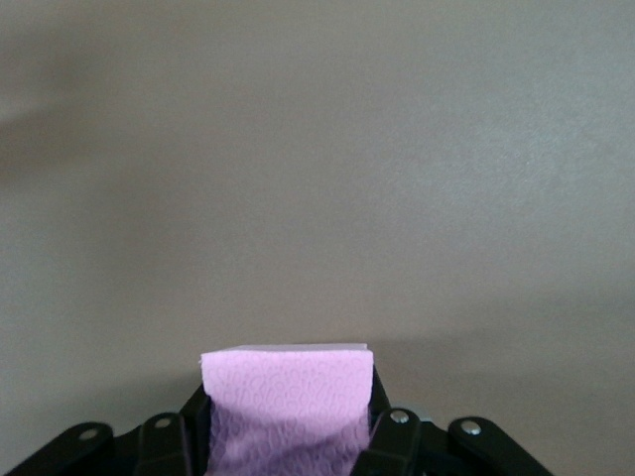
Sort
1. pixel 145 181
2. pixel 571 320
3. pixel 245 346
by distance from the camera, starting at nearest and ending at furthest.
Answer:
pixel 245 346 < pixel 571 320 < pixel 145 181

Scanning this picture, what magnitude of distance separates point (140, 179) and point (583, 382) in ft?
0.933

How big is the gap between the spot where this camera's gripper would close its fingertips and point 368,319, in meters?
0.070

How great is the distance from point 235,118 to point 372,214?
4.11 inches

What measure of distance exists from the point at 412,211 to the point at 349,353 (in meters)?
0.119

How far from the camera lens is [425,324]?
21.7cm

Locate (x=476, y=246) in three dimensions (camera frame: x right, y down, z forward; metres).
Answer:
(0.089, 0.004, 0.217)

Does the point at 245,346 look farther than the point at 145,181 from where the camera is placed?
No

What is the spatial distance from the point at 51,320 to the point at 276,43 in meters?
0.228

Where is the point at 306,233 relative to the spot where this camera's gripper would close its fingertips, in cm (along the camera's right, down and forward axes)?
(0.3, -6.3, 6.5)

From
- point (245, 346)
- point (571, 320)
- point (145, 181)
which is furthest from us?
point (145, 181)

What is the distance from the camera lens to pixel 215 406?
0.416 ft

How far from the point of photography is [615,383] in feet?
0.667

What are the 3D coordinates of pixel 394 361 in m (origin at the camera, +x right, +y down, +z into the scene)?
(0.042, 0.069, 0.217)

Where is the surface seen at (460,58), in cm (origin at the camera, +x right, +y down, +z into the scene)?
(8.4, -10.8, 22.7)

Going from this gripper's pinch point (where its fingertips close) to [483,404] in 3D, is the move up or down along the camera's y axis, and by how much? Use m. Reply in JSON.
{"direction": "down", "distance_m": 0.031}

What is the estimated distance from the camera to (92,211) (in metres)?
0.246

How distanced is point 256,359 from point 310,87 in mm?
172

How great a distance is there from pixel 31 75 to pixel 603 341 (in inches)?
15.41

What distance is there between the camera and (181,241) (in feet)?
0.778

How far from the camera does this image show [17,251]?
0.820 ft

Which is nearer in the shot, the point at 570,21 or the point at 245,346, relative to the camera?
the point at 245,346

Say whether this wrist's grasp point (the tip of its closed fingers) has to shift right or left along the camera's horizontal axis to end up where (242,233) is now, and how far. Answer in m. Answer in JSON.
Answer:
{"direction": "left", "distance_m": 0.036}

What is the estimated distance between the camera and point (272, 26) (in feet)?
0.792

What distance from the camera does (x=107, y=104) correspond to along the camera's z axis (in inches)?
9.86

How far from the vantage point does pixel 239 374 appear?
127 millimetres
